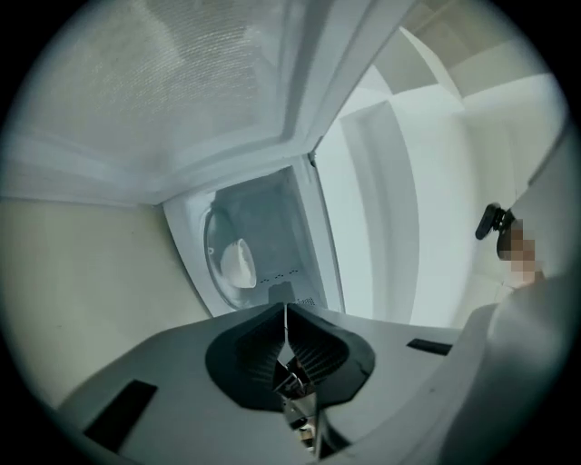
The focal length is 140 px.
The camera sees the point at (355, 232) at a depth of 539 millimetres.
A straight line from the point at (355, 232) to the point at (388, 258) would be 271 millimetres long.
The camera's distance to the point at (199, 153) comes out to 103 millimetres.
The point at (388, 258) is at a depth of 604 millimetres.
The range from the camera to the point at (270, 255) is 449 millimetres.
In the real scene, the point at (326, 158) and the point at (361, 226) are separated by 312 millimetres, point to point.
